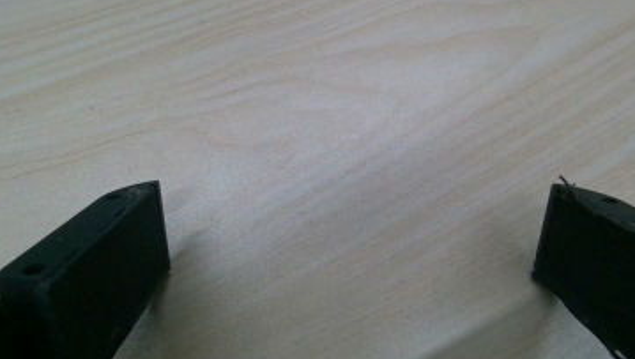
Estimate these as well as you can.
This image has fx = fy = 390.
Estimate the distance between the camera and the point at (308, 324). (Unit: m) Digits only.
0.094
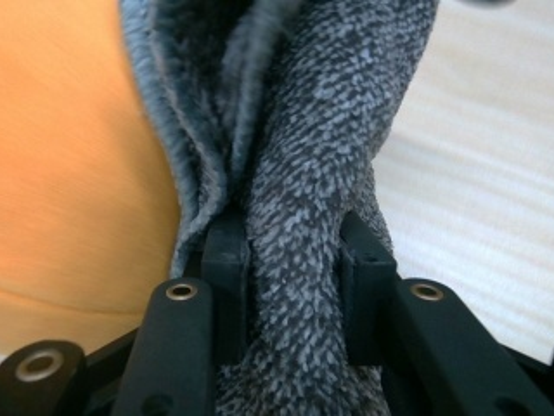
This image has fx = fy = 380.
Estimate the distance between the camera and the point at (404, 222). (Unit: m) Digits only.
0.174
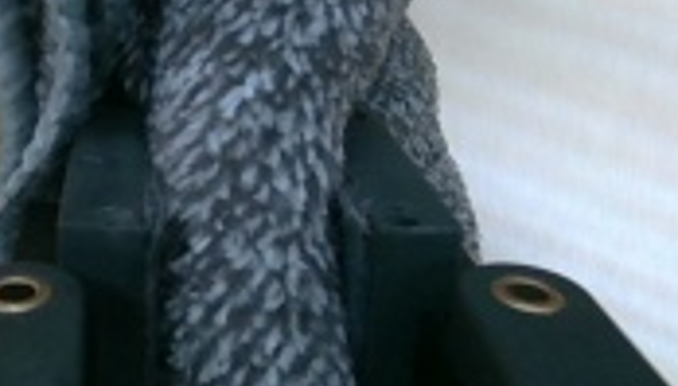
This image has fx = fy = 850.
Estimate the distance between the camera and the point at (286, 1). (Unit: m) Digits only.
0.078
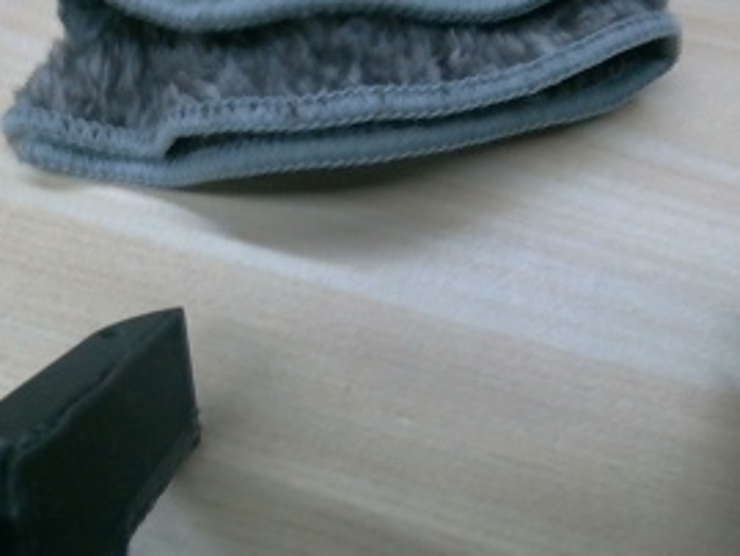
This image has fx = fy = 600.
Estimate the distance between the camera and the point at (28, 348). (Unit: m) Digits only.
0.113
